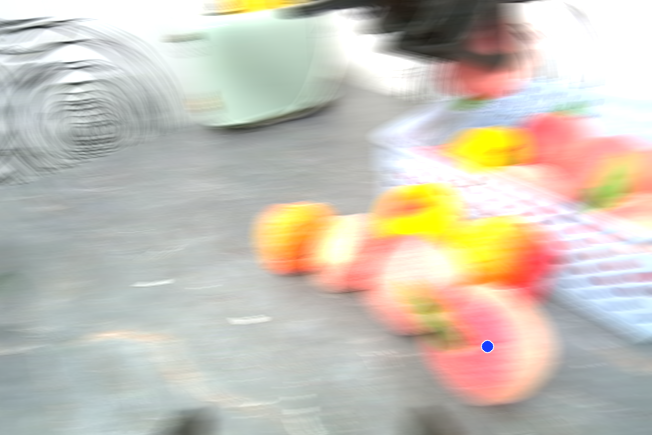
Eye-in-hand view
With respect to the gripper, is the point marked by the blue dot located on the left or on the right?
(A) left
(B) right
B

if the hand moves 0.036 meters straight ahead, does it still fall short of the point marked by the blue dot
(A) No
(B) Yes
B

